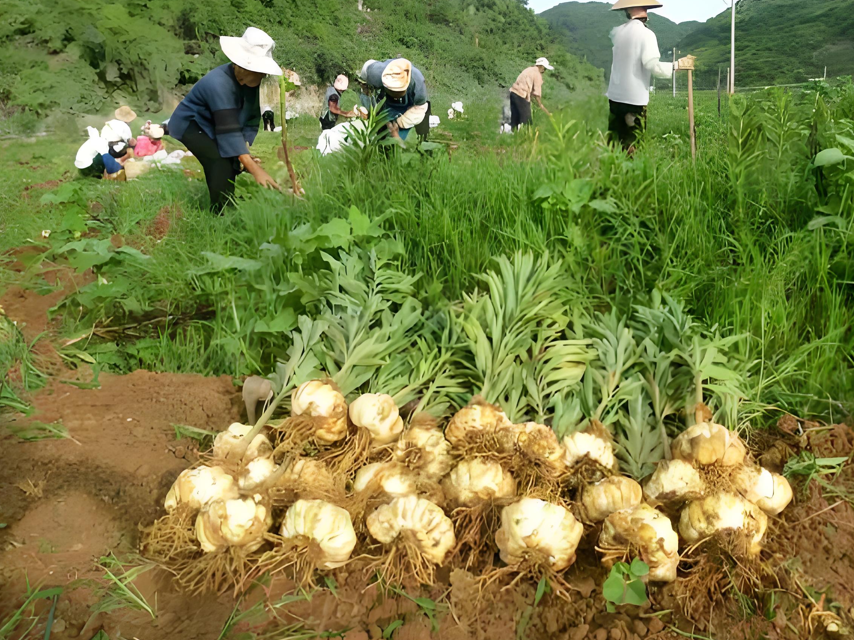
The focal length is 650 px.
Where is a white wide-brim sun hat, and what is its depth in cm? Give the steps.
Location: (251, 51)
Endpoints: (220, 37), (282, 70)
Apparent span = √((282 - 220)² + (70 - 37)²) = 70 px
Actual span ≈ 41.6 cm
Distance = focal length · actual span / apparent span = 650 · 41.6 / 70 = 386.3 cm
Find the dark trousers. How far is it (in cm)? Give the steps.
Location: (213, 167)
Endpoints: (191, 122), (230, 202)
Apparent span = √((230 - 191)² + (202 - 122)²) = 89 px
Actual span ≈ 59.1 cm
Distance = focal length · actual span / apparent span = 650 · 59.1 / 89 = 431.6 cm
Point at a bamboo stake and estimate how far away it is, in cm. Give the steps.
Location: (283, 136)
Endpoints: (280, 72), (294, 194)
Apparent span = √((294 - 280)² + (194 - 72)²) = 123 px
Actual span ≈ 71.2 cm
Distance = focal length · actual span / apparent span = 650 · 71.2 / 123 = 376.3 cm
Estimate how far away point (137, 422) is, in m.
2.109
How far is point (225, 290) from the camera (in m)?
2.647
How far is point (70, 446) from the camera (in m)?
2.001
